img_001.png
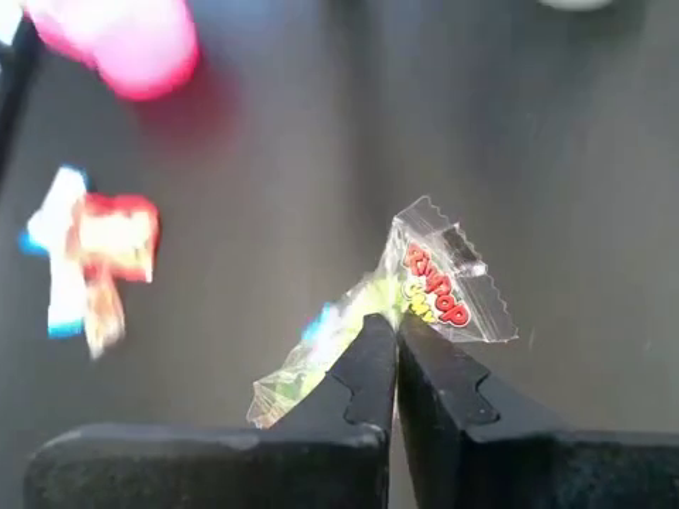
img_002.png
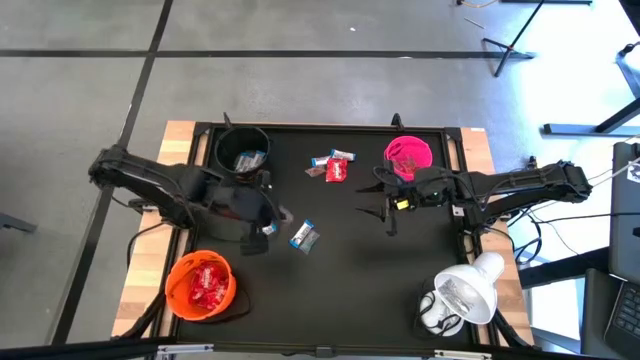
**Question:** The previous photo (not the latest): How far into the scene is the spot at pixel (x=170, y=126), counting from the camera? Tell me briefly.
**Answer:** Roughly 18in.

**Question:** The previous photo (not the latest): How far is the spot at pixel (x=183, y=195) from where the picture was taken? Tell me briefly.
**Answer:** 17in, roughly.

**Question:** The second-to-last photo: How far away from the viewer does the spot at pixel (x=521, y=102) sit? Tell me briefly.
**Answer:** Somewhere near 17in.

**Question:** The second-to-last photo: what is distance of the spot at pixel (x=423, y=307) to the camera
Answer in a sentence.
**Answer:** Its depth is about 4in.

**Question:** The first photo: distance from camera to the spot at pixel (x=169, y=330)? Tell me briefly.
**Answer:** 15in from the camera.

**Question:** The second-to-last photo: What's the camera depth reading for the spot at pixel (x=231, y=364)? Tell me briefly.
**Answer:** 14in from the camera.

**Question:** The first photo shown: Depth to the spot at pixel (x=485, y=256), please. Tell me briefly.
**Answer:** 15in, roughly.

